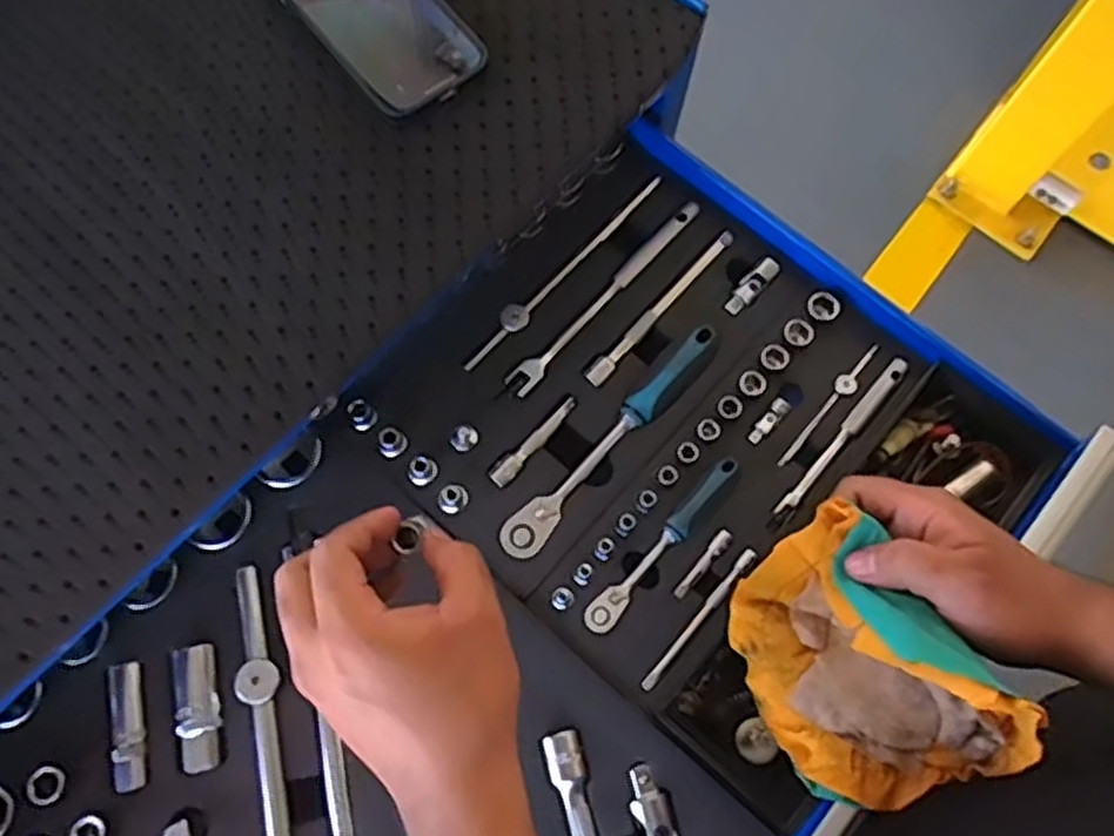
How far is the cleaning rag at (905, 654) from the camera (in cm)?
42.7
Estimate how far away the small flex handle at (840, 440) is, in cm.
52.2
